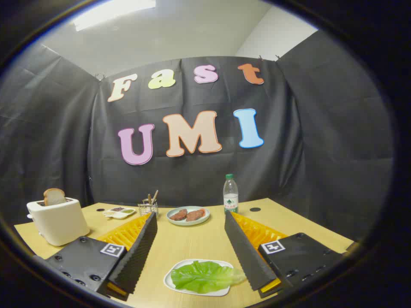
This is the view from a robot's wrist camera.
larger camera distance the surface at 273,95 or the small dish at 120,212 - The surface at 273,95
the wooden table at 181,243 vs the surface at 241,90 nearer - The wooden table at 181,243
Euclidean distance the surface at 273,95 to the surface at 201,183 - 96.3 centimetres
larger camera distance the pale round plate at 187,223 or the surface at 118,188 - The surface at 118,188
